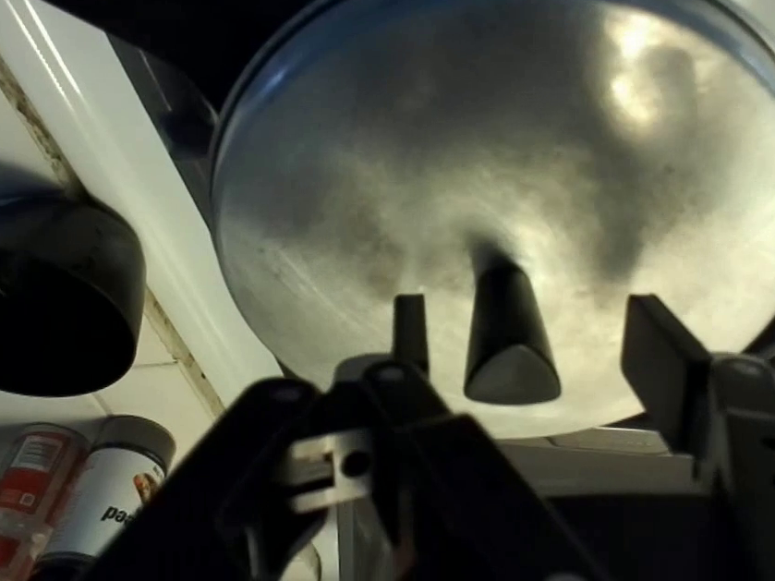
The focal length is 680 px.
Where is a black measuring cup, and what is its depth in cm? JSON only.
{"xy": [22, 284], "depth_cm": 31.4}
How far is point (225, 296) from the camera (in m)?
0.328
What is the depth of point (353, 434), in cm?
11.6
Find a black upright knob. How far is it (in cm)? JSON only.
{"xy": [511, 332], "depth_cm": 15.2}
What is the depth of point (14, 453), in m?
0.384
